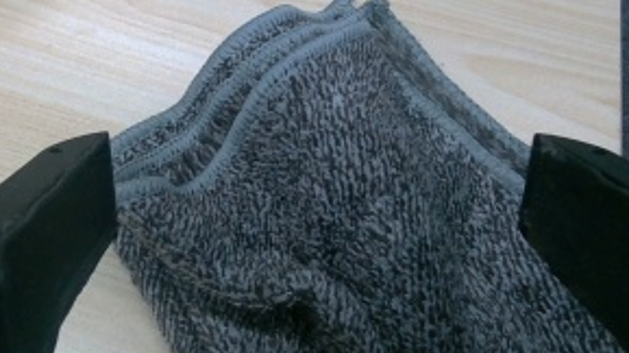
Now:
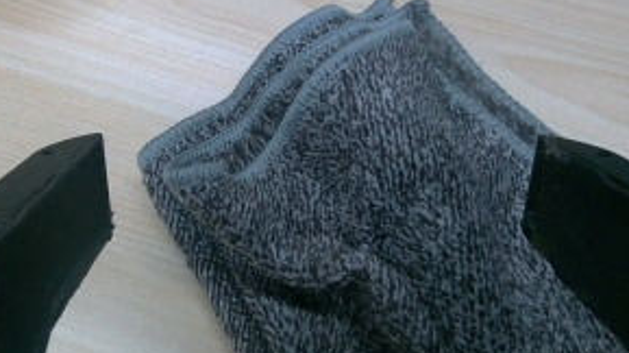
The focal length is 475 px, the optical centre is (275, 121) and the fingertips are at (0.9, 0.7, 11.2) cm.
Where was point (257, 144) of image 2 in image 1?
[207, 153]
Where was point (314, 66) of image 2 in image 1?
[263, 71]
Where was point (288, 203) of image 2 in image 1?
[237, 216]
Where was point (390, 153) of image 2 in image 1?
[340, 165]
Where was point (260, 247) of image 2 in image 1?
[203, 266]
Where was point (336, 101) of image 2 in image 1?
[284, 109]
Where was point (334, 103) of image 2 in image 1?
[282, 111]
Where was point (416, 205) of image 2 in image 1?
[366, 220]
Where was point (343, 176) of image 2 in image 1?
[293, 188]
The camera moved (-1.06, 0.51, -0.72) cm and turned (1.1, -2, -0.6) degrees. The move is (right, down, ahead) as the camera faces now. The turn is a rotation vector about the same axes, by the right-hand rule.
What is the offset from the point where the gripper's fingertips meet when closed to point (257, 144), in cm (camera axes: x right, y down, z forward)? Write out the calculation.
Match in image 1: (207, 153)
Lens distortion: small
Without the rotation = (207, 153) rotated by (-1.1, 2, 0.6) degrees = (223, 161)
Parallax in x = 223 − 257 = -34 px
Pixels from centre = 223 − 275 = -52 px
Depth = (focal length × move right − pixels from centre × move ahead) / parallax = (475 × (-1.06) − (-52) × (-0.72)) / (-34) = (-503.5 − 37.44) / (-34) = -540.94 / (-34) = 15.9 cm
Right of the camera = (x − centre x) × depth / focal length = (257 − 275) × 15.9 / 475 = -0.6 cm
Down from the camera = (y − centre y) × depth / focal length = (144 − 121) × 15.9 / 475 = 0.8 cm
Offset = (right, down, depth) − fingertips = (-0.6, 0.8, 15.9) − (0.9, 0.7, 11.2) = (-1.5, 0.1, 4.7) cm
Between the fingers? no
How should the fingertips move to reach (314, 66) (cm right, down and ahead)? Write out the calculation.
Match in image 1: (263, 71)
Lens distortion: small
Without the rotation = (263, 71) rotated by (-1.1, 2, 0.6) degrees = (280, 80)
Parallax in x = 280 − 314 = -34 px
Pixels from centre = 280 − 275 = 5 px
Depth = (focal length × move right − pixels from centre × move ahead) / parallax = (475 × (-1.06) − 5 × (-0.72)) / (-34) = (-503.5 − (-3.6)) / (-34) = -499.9 / (-34) = 14.7 cm
Right of the camera = (x − centre x) × depth / focal length = (314 − 275) × 14.7 / 475 = 1.2 cm
Down from the camera = (y − centre y) × depth / focal length = (66 − 121) × 14.7 / 475 = -1.7 cm
Offset = (right, down, depth) − fingertips = (1.2, -1.7, 14.7) − (0.9, 0.7, 11.2) = (0.3, -2.4, 3.5) cm
Between the fingers? no
